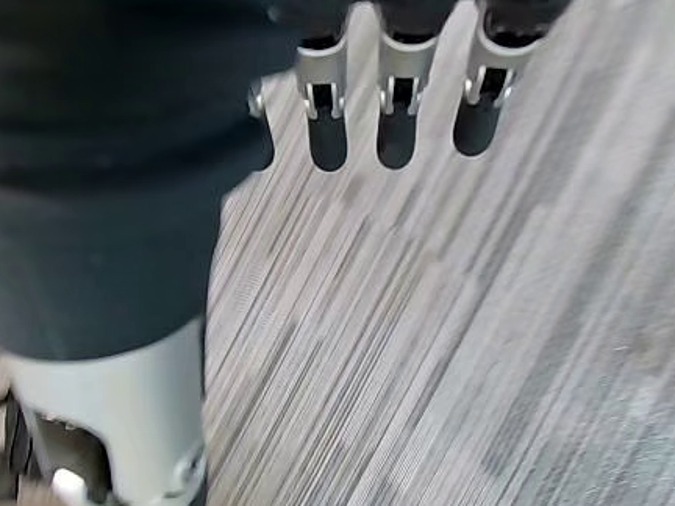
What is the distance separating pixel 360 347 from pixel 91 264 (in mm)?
688

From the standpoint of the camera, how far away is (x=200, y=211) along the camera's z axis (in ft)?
0.211

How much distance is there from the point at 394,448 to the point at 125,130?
26.96 inches

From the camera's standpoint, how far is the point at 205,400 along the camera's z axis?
851 mm

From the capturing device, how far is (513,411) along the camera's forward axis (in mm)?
609

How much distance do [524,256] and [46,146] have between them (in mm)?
652

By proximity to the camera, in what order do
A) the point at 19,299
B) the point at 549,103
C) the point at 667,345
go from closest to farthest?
the point at 19,299 → the point at 667,345 → the point at 549,103

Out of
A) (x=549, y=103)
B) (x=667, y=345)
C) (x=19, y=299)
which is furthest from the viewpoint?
(x=549, y=103)

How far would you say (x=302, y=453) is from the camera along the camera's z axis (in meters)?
0.736

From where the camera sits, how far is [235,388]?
2.717ft

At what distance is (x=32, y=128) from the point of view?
0.049m

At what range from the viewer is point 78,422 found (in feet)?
0.225

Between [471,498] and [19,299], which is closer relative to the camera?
[19,299]

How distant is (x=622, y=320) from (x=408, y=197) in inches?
12.47

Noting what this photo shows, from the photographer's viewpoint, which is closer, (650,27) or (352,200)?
(650,27)

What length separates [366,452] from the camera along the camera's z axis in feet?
2.257

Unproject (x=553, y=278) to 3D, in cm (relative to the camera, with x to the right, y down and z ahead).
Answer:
(26.3, 3.2, 62.1)

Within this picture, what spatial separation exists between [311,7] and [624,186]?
634mm

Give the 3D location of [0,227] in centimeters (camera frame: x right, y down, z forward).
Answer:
(-3.8, -0.3, 5.3)

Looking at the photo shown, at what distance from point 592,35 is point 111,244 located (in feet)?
2.504

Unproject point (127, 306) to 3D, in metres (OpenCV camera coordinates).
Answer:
(-0.028, 0.007, 0.064)

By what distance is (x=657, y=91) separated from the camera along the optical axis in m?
0.617

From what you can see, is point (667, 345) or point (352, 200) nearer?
point (667, 345)
